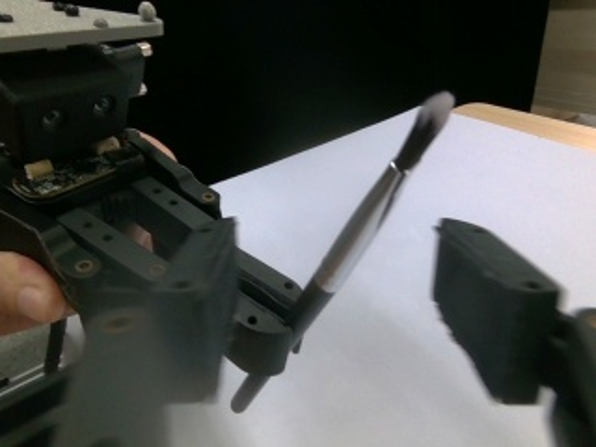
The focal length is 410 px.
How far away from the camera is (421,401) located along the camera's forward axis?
0.710ft

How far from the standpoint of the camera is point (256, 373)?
0.124 m

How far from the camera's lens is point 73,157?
15.5 cm

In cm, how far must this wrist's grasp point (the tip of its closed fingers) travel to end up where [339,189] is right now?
32.3

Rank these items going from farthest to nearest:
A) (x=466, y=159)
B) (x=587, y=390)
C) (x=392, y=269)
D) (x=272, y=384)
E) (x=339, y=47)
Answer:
(x=339, y=47) → (x=466, y=159) → (x=392, y=269) → (x=272, y=384) → (x=587, y=390)

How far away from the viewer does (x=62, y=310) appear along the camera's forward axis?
13.5cm

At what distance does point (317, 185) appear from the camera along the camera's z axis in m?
0.449

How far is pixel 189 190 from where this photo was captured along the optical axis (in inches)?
6.50

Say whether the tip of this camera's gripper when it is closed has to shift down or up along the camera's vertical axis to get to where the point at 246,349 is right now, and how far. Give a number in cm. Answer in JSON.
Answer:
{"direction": "down", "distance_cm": 3.1}

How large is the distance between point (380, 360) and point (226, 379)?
97 mm

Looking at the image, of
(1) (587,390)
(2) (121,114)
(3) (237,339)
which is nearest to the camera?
(1) (587,390)

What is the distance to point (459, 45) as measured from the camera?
3.461ft

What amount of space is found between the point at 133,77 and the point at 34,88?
1.49 inches

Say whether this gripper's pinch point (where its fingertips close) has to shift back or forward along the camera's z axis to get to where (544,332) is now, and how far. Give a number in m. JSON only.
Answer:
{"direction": "back", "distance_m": 0.043}

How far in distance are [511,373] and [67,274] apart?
0.119m

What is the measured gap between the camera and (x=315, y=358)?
25.4 cm

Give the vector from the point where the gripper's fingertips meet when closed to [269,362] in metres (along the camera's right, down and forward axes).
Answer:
(-0.018, 0.035, 0.007)

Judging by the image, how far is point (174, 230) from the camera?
15.7cm

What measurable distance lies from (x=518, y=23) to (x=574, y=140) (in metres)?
0.838

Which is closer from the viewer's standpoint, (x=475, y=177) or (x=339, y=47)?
(x=475, y=177)

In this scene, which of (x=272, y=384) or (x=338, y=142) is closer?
(x=272, y=384)

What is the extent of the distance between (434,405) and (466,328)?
15.4 cm

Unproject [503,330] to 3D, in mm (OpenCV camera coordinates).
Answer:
(37, 19, 71)

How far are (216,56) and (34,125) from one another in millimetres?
753

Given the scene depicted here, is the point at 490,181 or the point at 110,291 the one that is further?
the point at 490,181

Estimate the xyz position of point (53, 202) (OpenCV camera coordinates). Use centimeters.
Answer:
(-8.5, -0.7, 14.0)

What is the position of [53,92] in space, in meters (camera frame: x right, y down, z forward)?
(-0.076, -0.041, 0.126)
